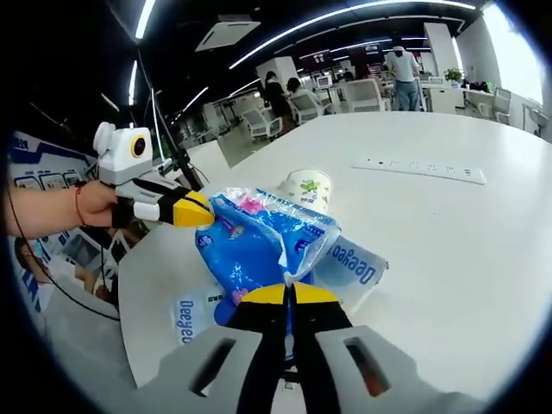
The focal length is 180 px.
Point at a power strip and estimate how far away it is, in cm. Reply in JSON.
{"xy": [421, 168], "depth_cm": 27.5}
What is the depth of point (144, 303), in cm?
21.6
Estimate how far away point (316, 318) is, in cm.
7.0
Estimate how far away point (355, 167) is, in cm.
36.0
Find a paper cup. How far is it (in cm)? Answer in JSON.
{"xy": [309, 188], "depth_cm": 24.0}
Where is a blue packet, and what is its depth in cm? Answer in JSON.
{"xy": [259, 241], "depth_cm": 15.0}
